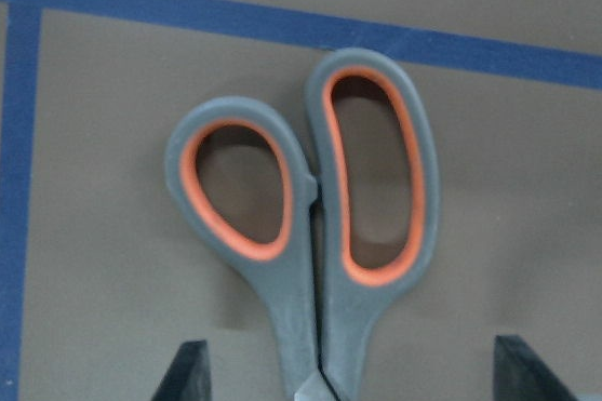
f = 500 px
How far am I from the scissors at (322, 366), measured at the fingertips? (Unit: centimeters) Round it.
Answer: 1
